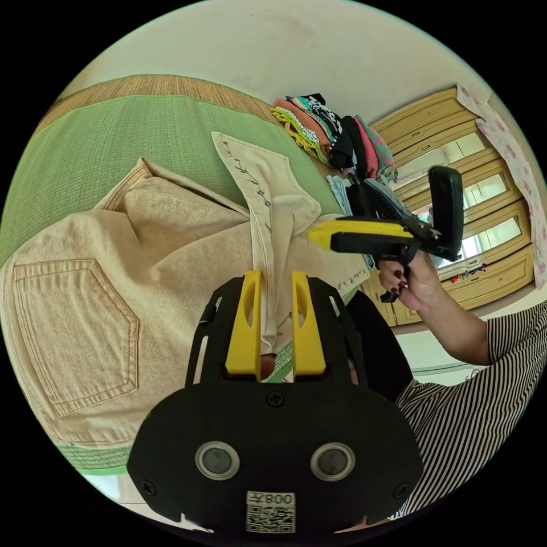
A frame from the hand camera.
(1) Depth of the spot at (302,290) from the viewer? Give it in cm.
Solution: 10.3
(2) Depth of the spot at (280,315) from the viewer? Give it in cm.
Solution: 23.0
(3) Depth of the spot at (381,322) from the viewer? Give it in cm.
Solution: 38.5
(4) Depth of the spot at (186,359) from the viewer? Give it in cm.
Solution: 14.2
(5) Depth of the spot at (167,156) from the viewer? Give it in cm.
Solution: 17.4
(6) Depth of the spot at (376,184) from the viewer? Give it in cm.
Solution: 68.7
